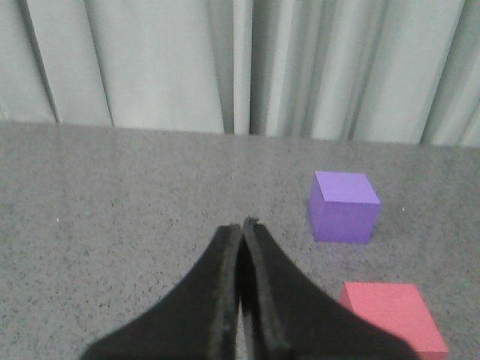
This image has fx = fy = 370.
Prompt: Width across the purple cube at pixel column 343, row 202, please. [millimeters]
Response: 86mm.

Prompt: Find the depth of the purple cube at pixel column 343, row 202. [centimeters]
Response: 39.4cm.

